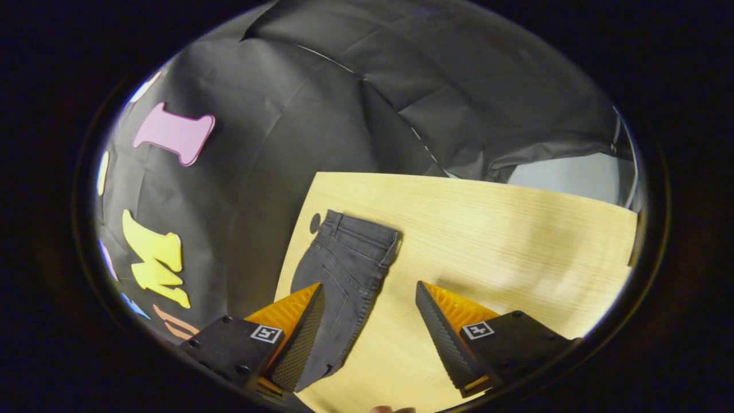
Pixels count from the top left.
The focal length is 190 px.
Compute the depth of the wooden table at (504, 241) in camera coordinates.
0.134 m.
What is the true 3D distance from the wooden table at (504, 241) to the point at (453, 319)?
0.103 m.
Ranking the point at (453, 319) and the point at (468, 287) by distance from the camera, which comes out farther?
The point at (468, 287).
